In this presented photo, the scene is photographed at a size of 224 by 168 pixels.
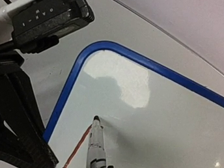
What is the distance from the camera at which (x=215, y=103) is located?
125mm

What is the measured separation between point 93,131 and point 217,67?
52.7 centimetres

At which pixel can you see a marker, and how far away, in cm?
[95,157], 10.6 cm

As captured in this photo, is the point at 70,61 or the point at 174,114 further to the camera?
the point at 70,61

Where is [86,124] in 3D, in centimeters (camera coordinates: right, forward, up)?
(-1.7, 14.5, -2.7)

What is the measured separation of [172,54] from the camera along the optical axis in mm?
505

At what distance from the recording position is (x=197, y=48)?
57.9 centimetres

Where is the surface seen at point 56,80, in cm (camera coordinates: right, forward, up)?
(-9.2, 36.3, 0.6)

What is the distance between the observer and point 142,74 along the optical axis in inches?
5.21

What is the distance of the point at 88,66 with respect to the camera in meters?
0.139

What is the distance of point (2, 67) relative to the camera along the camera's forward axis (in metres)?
0.149

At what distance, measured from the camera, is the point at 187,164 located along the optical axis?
13.3cm

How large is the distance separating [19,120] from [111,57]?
2.89 inches

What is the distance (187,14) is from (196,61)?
0.134 meters

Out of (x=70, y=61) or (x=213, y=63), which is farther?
(x=213, y=63)

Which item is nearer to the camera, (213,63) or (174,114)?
(174,114)

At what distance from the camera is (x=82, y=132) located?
0.146 metres

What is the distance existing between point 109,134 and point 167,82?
0.159ft
